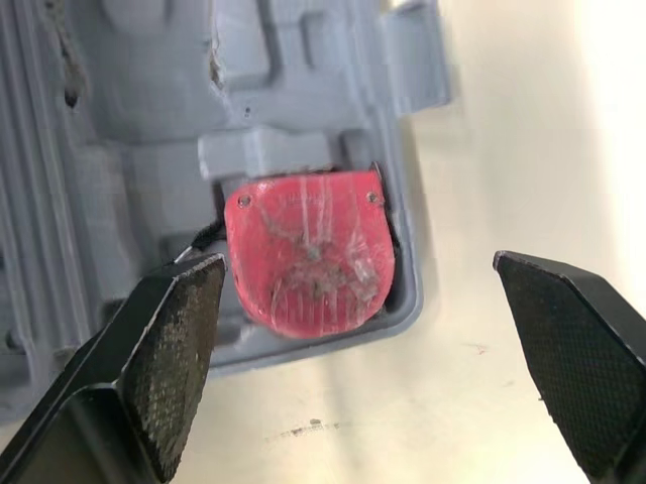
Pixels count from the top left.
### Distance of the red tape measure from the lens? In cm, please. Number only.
13.9

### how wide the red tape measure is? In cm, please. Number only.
5.9

